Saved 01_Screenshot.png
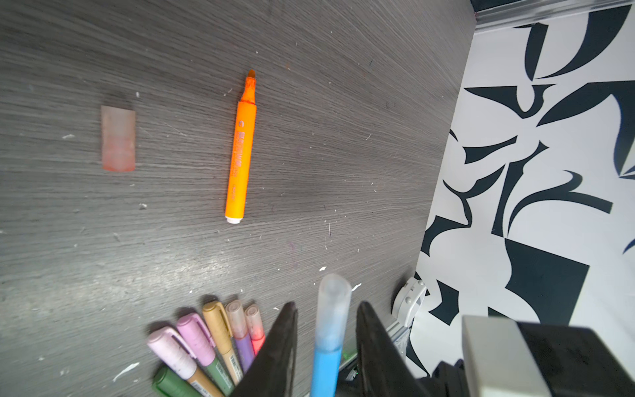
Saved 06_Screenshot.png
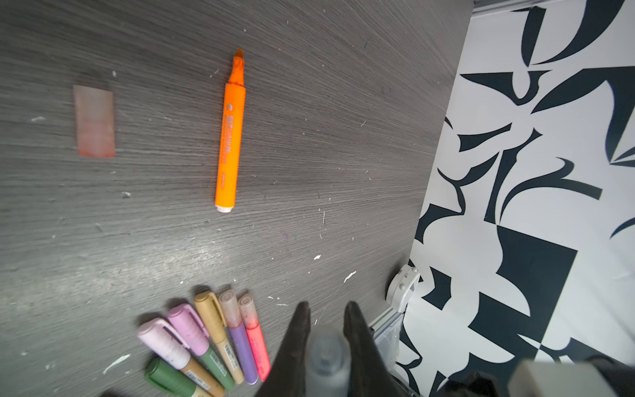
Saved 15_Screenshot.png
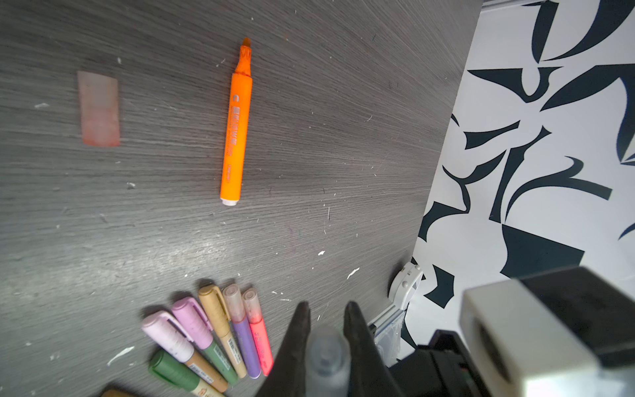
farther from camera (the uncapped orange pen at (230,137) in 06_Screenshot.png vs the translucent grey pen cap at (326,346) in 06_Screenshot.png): the uncapped orange pen
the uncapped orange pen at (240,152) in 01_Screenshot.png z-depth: 187 mm
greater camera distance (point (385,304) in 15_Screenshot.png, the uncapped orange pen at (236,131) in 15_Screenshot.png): point (385,304) in 15_Screenshot.png
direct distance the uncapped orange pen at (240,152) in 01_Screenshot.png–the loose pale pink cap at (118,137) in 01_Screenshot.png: 75 mm
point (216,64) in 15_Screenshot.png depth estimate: 165 mm
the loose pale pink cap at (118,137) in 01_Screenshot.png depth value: 132 mm
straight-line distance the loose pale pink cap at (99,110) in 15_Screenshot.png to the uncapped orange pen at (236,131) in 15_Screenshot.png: 76 mm
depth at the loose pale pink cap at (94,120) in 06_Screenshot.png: 122 mm
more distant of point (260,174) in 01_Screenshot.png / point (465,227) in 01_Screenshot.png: point (465,227) in 01_Screenshot.png
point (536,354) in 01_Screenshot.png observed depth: 81 mm
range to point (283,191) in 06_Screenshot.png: 247 mm
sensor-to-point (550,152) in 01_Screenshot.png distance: 475 mm
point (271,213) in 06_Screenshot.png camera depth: 243 mm
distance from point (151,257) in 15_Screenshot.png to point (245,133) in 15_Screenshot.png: 114 mm
